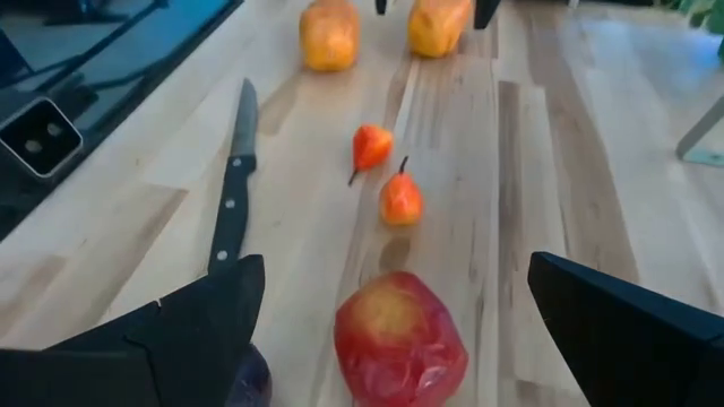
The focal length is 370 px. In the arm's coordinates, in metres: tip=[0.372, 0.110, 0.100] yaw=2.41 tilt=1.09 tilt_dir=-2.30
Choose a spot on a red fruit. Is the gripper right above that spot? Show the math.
Red fruit: pixel (398, 344)
Spot straight below the gripper: (396, 333)
Error right in the picture ≈ 0.001 m
Error up in the picture ≈ -0.004 m
Picture right, in the arm's axes = (cos(yaw), sin(yaw)) = (cos(2.41), sin(2.41)) = (-0.744, 0.668)
Picture up, in the arm's axes = (-sin(yaw), cos(yaw)) = (-0.668, -0.744)
Move = error right × picture right + error up × picture up = 0.001 × (-0.744, 0.668) + (-0.004) × (-0.668, -0.744) = (0.002, 0.004) m
New position = tip + move = (0.372, 0.110) + (0.002, 0.004) = (0.374, 0.114) m
Distance to move = √(0.002² + 0.004²) = 0.004 m
Lined up (within 0.02 m)? 0.004 < 0.02, so yes
